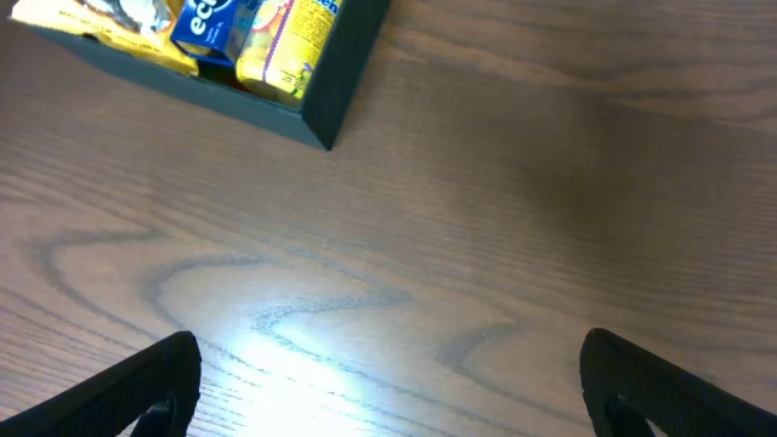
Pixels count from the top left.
How far off is the yellow snack packet at column 130, row 24 from the fingertips in each gripper direction?
Options: 16.1 cm right / 7.9 cm down / 19.9 cm forward | 16.1 cm left / 7.9 cm down / 19.9 cm forward | 16.1 cm right / 7.9 cm up / 19.9 cm forward | 16.1 cm left / 7.9 cm up / 19.9 cm forward
Answer: 16.1 cm left / 7.9 cm up / 19.9 cm forward
What move in the plane normal to the approach direction makes the tool tip face the box at column 308, row 123 head-on?
Options: 4.7 cm left / 2.3 cm down | 4.7 cm right / 2.3 cm up | 4.7 cm left / 2.3 cm up | 4.7 cm right / 2.3 cm down
Answer: 4.7 cm left / 2.3 cm up
How far is the box at column 308, row 123 in front of your fingers, counting only the gripper's forward direction?
Options: 17.0 cm | 9.7 cm
Answer: 17.0 cm
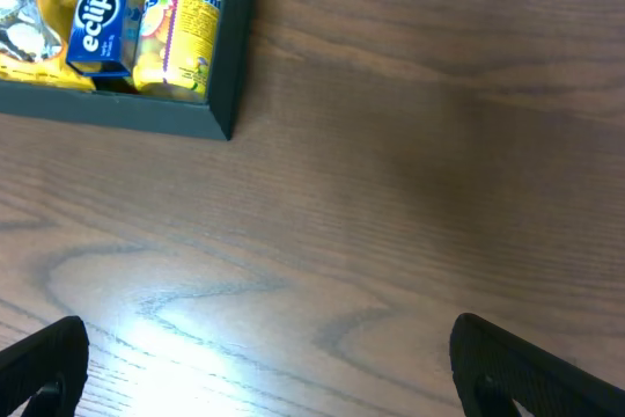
How far off is the yellow snack packet at column 181, row 21 from the fingertips in each gripper direction?
Options: 5.2 cm left / 7.9 cm up / 18.3 cm forward | 5.2 cm right / 7.9 cm up / 18.3 cm forward | 5.2 cm left / 7.9 cm down / 18.3 cm forward | 5.2 cm right / 7.9 cm down / 18.3 cm forward
Answer: 5.2 cm left / 7.9 cm up / 18.3 cm forward
What move in the plane normal to the approach direction makes the tool tip face the box at column 134, row 111 head-on?
Options: 9.0 cm right / 2.3 cm down | 9.0 cm left / 2.3 cm up | 9.0 cm right / 2.3 cm up | 9.0 cm left / 2.3 cm down
Answer: 9.0 cm left / 2.3 cm up
How far is the box at column 134, row 111 in front of your fingers, counting only the gripper's forward direction?
Options: 32.8 cm | 19.0 cm | 11.0 cm | 56.7 cm
Answer: 19.0 cm
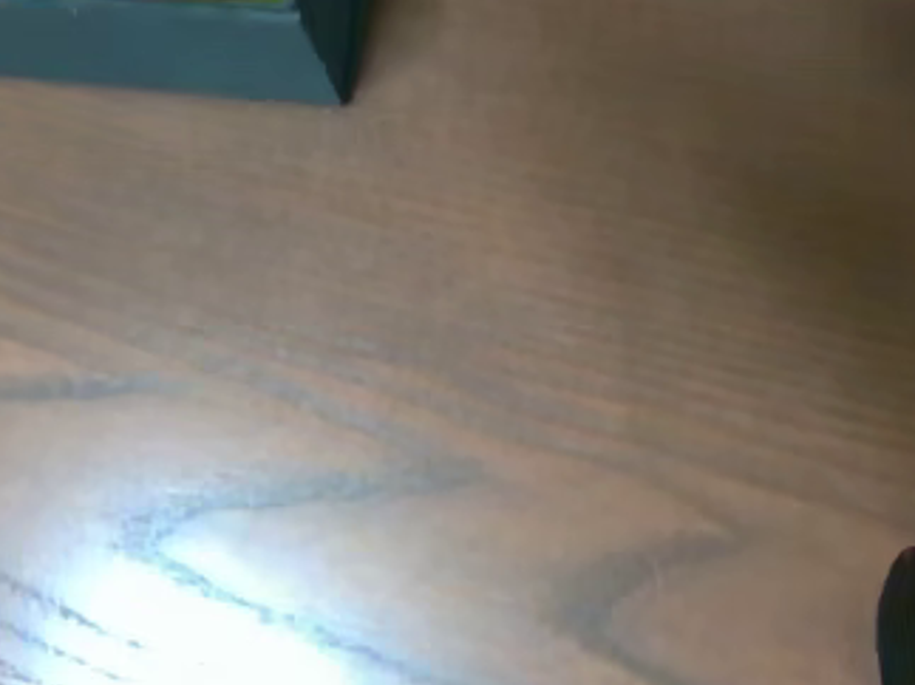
How far off is the box at column 168, row 41 from the fingertips in each gripper direction?
Options: 7.1 cm left / 2.8 cm up / 18.6 cm forward | 7.1 cm right / 2.8 cm up / 18.6 cm forward | 7.1 cm right / 2.8 cm down / 18.6 cm forward | 7.1 cm left / 2.8 cm down / 18.6 cm forward
Answer: 7.1 cm left / 2.8 cm up / 18.6 cm forward
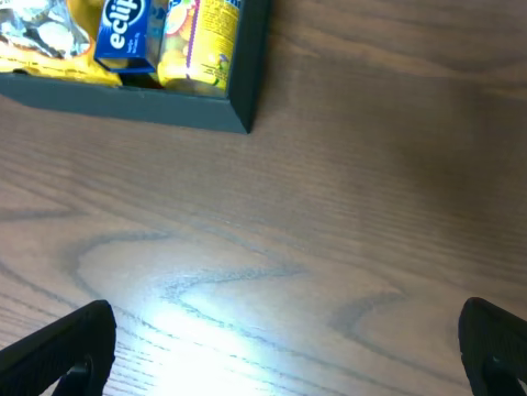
How far off is the box at column 159, row 106 from the fingertips in each gripper direction?
Options: 9.0 cm left / 2.3 cm down / 19.0 cm forward | 9.0 cm right / 2.3 cm down / 19.0 cm forward | 9.0 cm left / 2.3 cm up / 19.0 cm forward | 9.0 cm right / 2.3 cm up / 19.0 cm forward
Answer: 9.0 cm left / 2.3 cm up / 19.0 cm forward
